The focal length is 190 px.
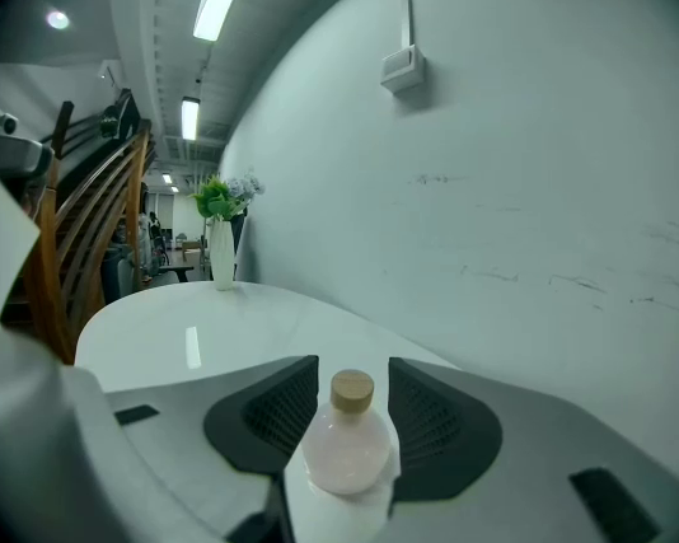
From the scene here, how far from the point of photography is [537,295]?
19.0cm

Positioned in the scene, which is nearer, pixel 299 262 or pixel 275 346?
pixel 275 346

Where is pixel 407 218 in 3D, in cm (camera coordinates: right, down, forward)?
(13.2, -10.5, 35.3)

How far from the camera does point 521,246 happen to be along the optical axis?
204 millimetres

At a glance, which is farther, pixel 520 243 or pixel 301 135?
pixel 301 135

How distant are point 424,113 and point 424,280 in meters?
0.335

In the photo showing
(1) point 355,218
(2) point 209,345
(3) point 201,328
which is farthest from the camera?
(1) point 355,218

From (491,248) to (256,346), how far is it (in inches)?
16.51

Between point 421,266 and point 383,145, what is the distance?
285 mm

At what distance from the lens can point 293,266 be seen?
750 mm

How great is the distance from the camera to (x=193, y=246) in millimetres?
5613

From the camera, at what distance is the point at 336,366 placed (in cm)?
28.3

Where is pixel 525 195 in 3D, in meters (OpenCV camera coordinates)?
(0.263, -0.110, 0.189)

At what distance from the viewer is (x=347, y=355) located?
314 mm

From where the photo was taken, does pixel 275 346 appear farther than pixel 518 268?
Yes

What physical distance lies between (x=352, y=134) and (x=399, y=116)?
0.152 metres

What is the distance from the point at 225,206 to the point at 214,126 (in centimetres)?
360.5

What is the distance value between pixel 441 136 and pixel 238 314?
566 millimetres

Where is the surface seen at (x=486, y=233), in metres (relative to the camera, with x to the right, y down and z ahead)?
(0.225, -0.059, 0.244)

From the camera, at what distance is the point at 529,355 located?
195 mm

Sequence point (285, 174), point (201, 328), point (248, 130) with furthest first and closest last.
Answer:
point (248, 130)
point (285, 174)
point (201, 328)

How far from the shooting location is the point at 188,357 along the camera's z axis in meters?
0.253

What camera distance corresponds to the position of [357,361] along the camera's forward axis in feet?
0.976
